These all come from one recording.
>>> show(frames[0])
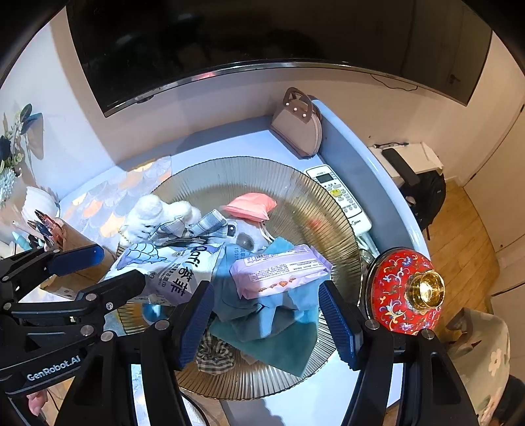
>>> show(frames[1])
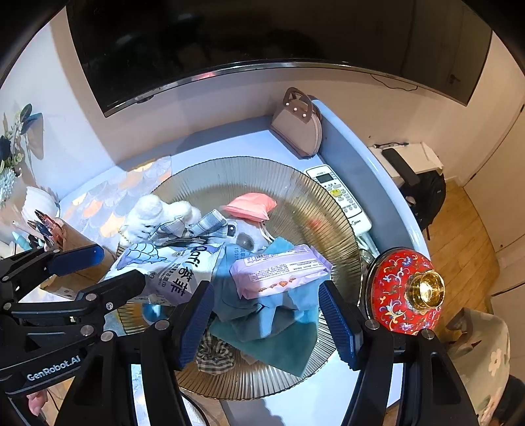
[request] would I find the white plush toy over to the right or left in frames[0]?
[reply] left
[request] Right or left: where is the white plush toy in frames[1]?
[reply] left
